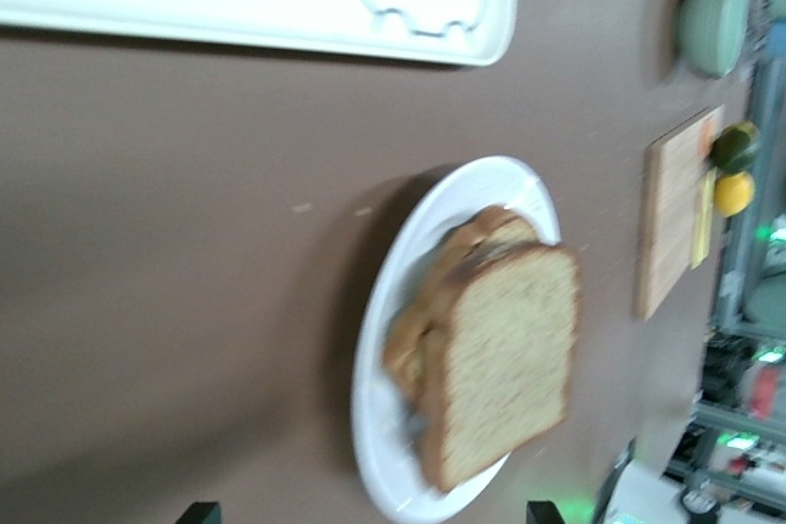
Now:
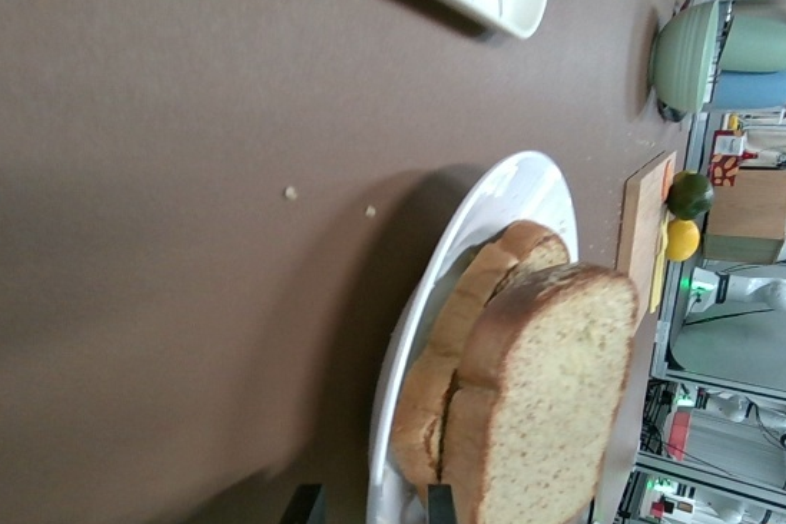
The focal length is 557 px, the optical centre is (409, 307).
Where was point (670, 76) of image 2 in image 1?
[697, 39]
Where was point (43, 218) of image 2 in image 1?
[163, 241]
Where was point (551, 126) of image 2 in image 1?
[541, 117]
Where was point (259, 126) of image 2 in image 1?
[277, 171]
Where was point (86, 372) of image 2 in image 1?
[187, 319]
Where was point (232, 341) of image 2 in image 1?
[268, 301]
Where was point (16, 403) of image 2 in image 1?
[155, 334]
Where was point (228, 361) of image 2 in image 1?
[266, 313]
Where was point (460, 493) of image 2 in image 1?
[429, 403]
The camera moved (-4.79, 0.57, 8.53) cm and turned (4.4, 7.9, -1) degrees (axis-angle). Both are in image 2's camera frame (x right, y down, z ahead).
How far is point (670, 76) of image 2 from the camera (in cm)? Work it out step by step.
Same point in image 1: (697, 39)
Lens distortion: small
With the camera's turn undone = (697, 39) rotated by (-4.4, -7.9, 1) degrees = (602, 107)
Parallax in x = 602 - 670 = -68 px
Pixels from centre = 602 - 409 = 193 px
Depth = (focal length · move right - pixels from centre · move ahead) / parallax = (557 · (-4.79) - 193 · 8.53) / (-68) = (-2668.03 - 1646.29) / (-68) = -4314.32 / (-68) = 63.4 cm
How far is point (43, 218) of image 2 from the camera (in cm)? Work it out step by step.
Same point in image 1: (163, 241)
Lens distortion: small
With the camera's turn undone = (163, 241) rotated by (-4.4, -7.9, 1) degrees = (68, 276)
Parallax in y = 276 - 218 = 58 px
Pixels from centre = 276 - 307 = -31 px
Depth = (focal length · move down - pixels from centre · move ahead) / parallax = (557 · 0.57 - (-31) · 8.53) / 58 = (317.49 - (-264.43)) / 58 = 581.92 / 58 = 10.0 cm
